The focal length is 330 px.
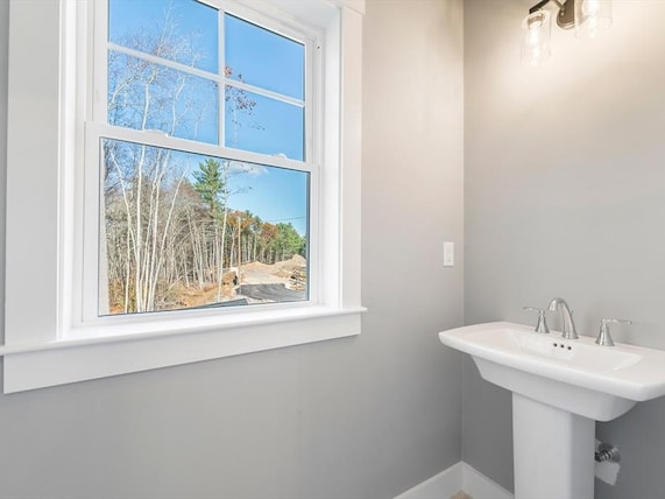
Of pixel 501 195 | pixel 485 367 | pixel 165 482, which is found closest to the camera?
pixel 165 482

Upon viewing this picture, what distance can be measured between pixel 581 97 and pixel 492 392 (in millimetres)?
1300

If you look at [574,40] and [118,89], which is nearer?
[118,89]

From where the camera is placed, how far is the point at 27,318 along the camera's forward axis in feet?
2.60

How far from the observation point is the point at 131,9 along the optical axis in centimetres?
105

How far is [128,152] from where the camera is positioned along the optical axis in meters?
1.03

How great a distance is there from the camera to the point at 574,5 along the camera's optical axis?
118 centimetres

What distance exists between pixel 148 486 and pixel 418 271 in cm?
120

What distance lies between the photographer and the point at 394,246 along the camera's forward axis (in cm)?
143

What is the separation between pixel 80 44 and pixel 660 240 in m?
1.85

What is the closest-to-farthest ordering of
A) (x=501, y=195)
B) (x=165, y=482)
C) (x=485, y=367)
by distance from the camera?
(x=165, y=482) < (x=485, y=367) < (x=501, y=195)

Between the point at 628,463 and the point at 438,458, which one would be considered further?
the point at 438,458

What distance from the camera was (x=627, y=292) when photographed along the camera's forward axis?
3.65ft

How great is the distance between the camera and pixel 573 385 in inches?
34.7

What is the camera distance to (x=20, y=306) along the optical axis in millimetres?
788

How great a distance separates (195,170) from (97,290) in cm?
47

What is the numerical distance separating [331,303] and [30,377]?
88 centimetres

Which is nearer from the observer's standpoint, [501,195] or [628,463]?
[628,463]

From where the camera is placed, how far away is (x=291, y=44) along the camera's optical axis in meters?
1.34

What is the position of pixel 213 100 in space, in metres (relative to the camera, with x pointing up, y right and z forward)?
(0.52, -0.41, 1.17)

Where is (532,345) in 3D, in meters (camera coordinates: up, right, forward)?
(-0.37, 0.76, 1.23)

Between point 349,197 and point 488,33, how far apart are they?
1.09 m

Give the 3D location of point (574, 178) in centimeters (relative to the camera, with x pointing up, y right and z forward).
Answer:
(27, 94, 125)
